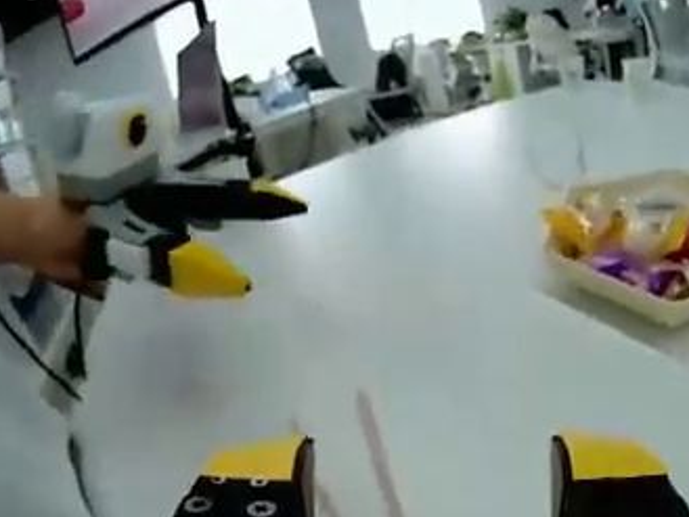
The distance from the camera to the spot at pixel (635, 325) is 0.8 feet.
Checking the spot at pixel (434, 178) against the spot at pixel (156, 86), the one with less depth is the spot at pixel (434, 178).
From the viewpoint of this photo, the spot at pixel (250, 55) is 14.6 feet away.
Out of the spot at pixel (285, 47) and the spot at pixel (143, 379), the one further from the camera is the spot at pixel (285, 47).
The straight-line distance between the spot at pixel (285, 47) and the spot at pixel (156, 86) is 4.9 feet.
The spot at pixel (323, 126) lies at roughly 7.7 feet from the camera.
